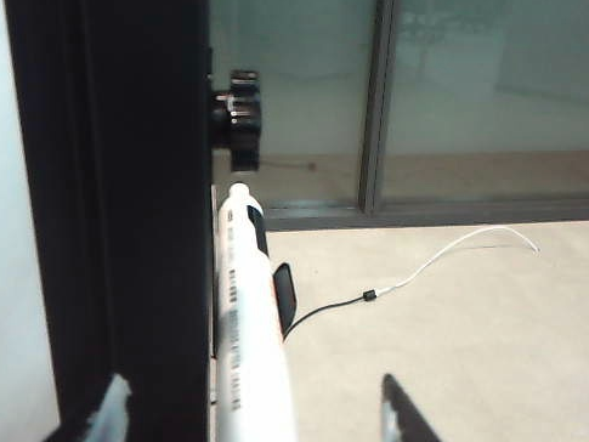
Prompt: What is the lateral distance, with direction, from the gripper tips to the marker pen seen at (247, 340), in cm?
Response: 0.4 cm to the left

Prompt: Forward distance along the approach axis, fingertips to the marker pen seen at (247, 340), in cm?
Response: 2.0 cm

